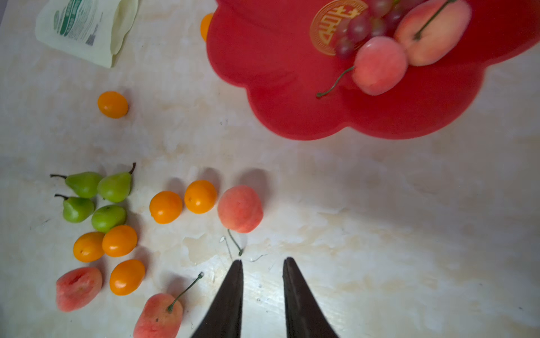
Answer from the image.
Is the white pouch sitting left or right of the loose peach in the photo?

left

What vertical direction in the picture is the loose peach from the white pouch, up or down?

down

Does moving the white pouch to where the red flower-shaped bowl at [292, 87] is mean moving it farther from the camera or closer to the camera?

closer

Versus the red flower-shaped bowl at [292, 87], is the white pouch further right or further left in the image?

left

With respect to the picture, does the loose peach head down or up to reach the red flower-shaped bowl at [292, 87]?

up

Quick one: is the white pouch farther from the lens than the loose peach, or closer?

farther

